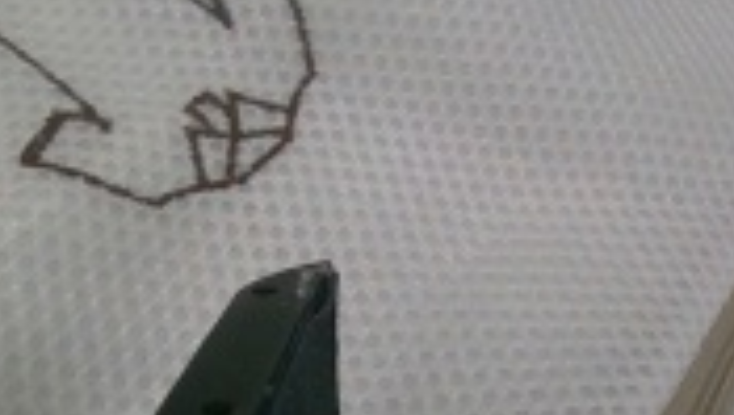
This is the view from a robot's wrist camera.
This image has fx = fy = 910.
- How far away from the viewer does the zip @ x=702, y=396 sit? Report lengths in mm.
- It's about 166 millimeters away.
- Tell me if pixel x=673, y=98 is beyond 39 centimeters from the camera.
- nope
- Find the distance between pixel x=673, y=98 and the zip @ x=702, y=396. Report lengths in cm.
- Somewhere around 6.8 centimeters.
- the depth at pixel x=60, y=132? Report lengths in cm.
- It's about 17.4 centimeters away.
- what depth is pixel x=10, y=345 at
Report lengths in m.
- About 0.155 meters.
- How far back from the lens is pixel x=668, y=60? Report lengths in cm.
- Depth: 20.3 centimeters.
